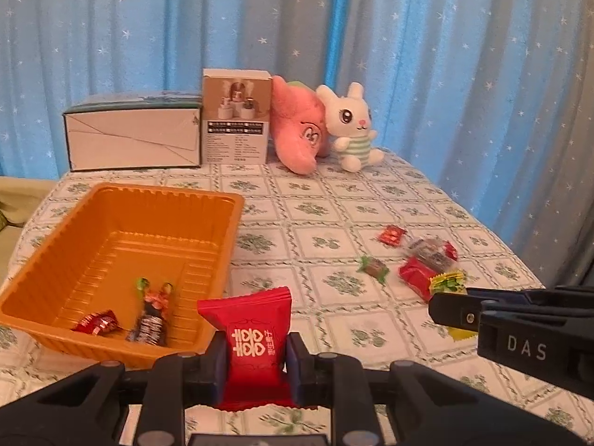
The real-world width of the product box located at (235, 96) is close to 13.0 cm.
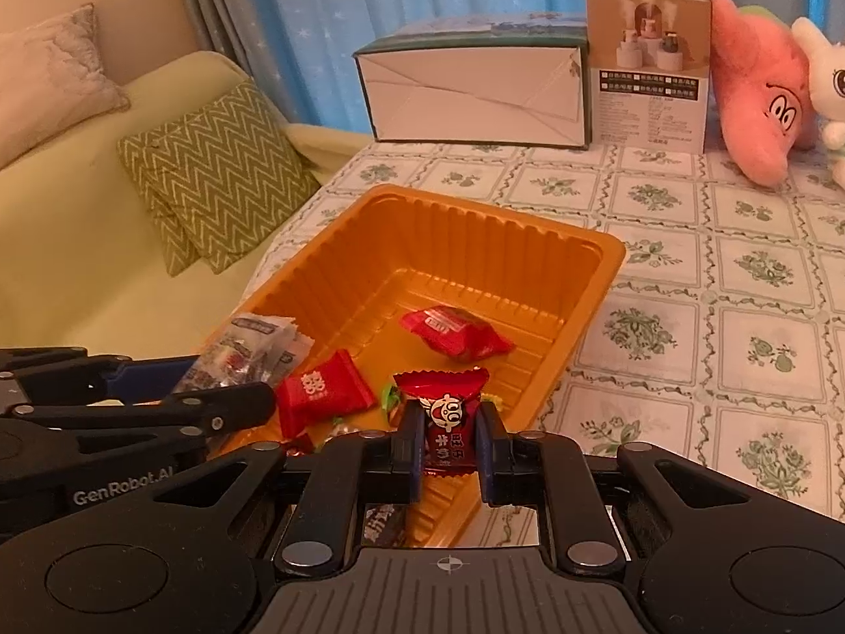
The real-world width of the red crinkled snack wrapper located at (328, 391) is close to 3.3 cm.
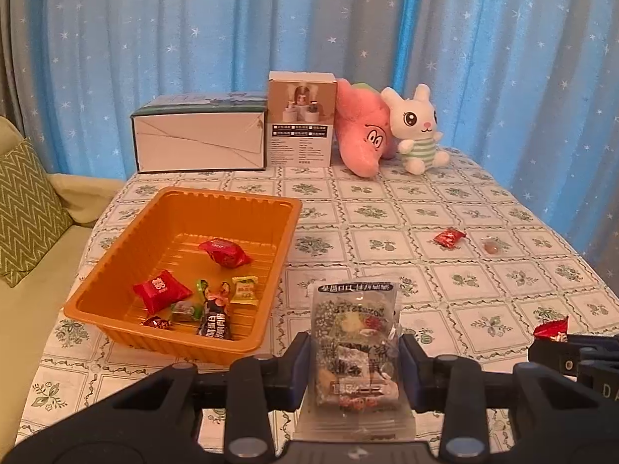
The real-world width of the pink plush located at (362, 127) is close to 11.5 cm.
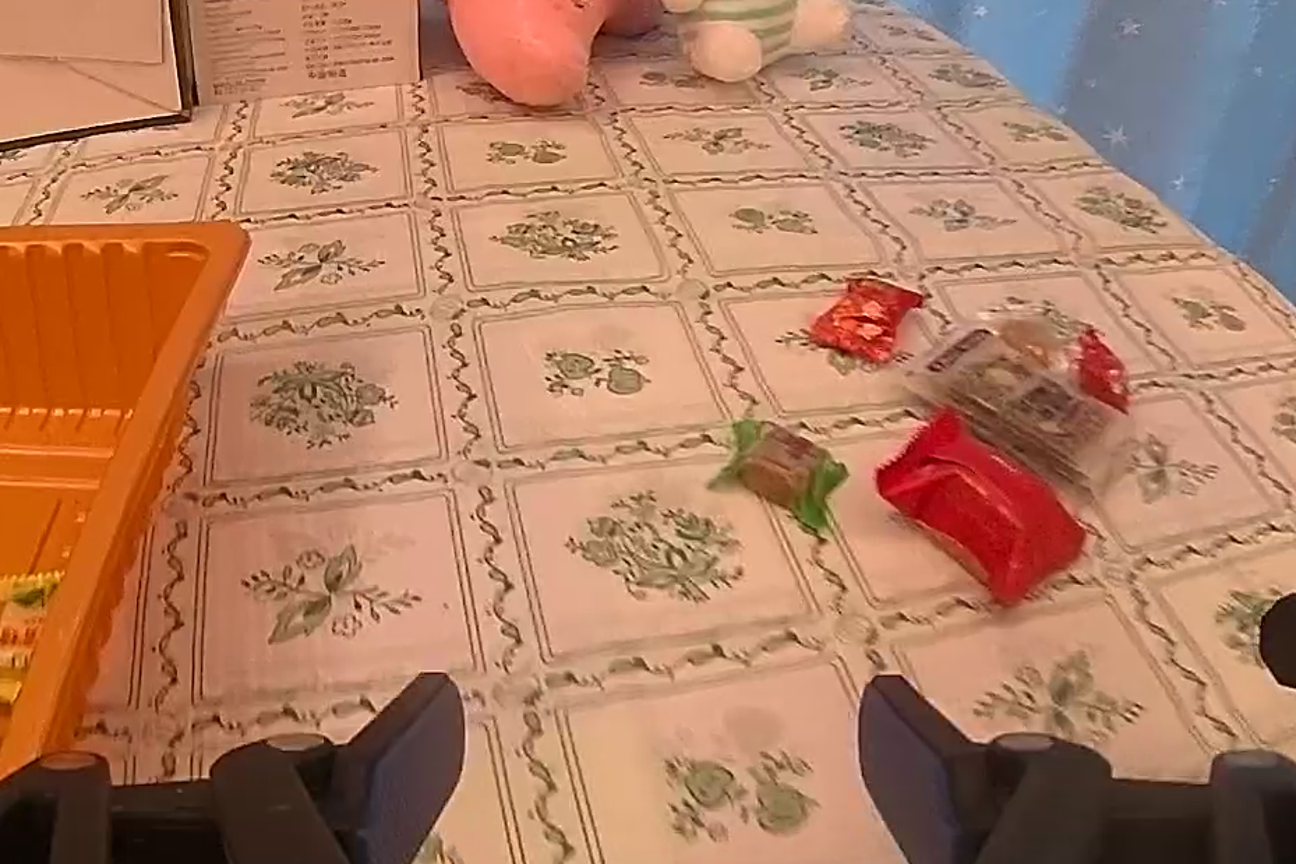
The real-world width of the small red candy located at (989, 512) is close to 3.4 cm.
